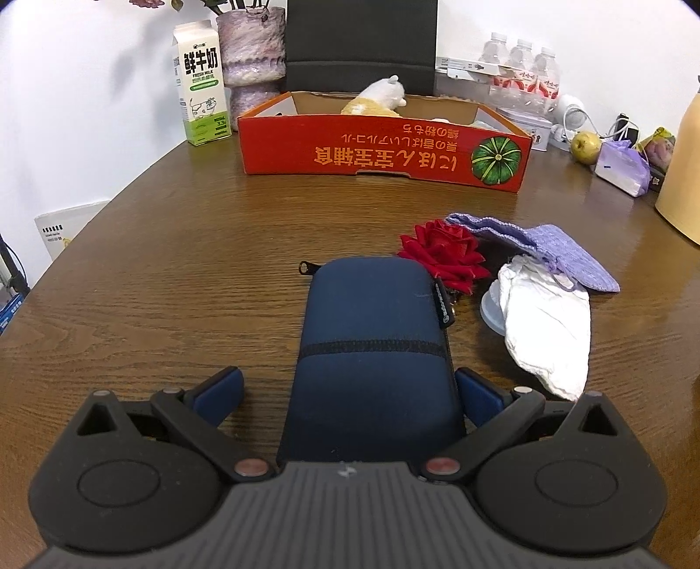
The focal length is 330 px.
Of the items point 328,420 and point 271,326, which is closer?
point 328,420

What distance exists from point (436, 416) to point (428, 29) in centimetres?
56.6

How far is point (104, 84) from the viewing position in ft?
1.64

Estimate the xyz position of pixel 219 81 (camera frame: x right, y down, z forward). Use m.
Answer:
(-0.220, -0.360, 0.442)

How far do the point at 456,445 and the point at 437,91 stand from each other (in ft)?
1.96

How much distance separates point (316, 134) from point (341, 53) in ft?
0.88

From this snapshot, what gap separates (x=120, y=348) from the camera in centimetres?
16.8

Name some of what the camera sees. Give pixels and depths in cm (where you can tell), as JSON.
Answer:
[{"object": "lilac knitted pouch", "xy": [543, 245]}, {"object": "mottled vase", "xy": [250, 53], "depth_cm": 41.9}, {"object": "navy zip case", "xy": [372, 350], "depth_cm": 13.3}]

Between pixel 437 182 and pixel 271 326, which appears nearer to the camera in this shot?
pixel 271 326

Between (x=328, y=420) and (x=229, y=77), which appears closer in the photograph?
(x=328, y=420)

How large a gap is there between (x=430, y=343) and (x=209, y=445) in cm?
9.9

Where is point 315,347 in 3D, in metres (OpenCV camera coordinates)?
(-0.014, 0.023, 0.137)

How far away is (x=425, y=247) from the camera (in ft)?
0.65

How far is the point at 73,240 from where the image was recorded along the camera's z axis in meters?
0.27

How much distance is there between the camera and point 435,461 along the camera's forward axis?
2.42 inches

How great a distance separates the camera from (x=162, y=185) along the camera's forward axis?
1.173 feet

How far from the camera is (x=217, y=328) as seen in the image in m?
0.18

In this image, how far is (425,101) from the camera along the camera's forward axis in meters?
0.46
